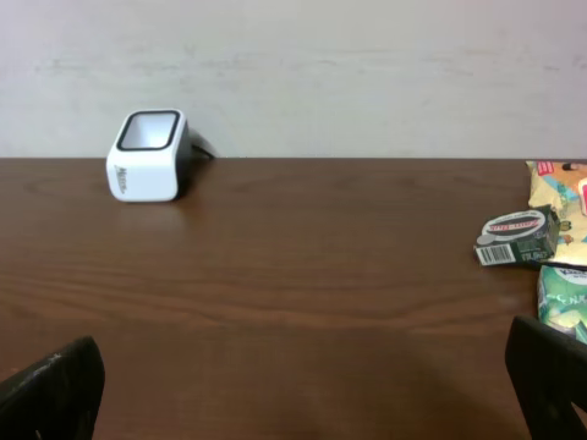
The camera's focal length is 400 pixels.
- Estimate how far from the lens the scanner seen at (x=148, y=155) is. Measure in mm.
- 475 mm
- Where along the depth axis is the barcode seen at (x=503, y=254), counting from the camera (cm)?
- 35.8 cm
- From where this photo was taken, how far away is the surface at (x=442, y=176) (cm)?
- 53.6 cm
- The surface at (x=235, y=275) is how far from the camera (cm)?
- 37.9 cm
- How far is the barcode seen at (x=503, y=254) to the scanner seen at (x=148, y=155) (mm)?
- 397 mm
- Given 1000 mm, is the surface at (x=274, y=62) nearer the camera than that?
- Yes
